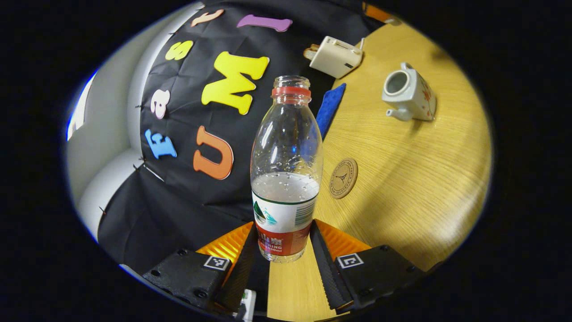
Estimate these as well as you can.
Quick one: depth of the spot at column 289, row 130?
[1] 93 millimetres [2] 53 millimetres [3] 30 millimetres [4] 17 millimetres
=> [1]
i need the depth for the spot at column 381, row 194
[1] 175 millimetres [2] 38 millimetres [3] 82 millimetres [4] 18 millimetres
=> [1]
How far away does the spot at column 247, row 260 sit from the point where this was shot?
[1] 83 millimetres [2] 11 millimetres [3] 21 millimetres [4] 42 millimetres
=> [1]
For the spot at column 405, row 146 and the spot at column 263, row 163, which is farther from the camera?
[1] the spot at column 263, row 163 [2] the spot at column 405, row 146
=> [2]
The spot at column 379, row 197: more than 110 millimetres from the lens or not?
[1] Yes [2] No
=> [1]
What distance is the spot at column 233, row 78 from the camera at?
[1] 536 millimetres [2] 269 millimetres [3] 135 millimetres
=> [1]
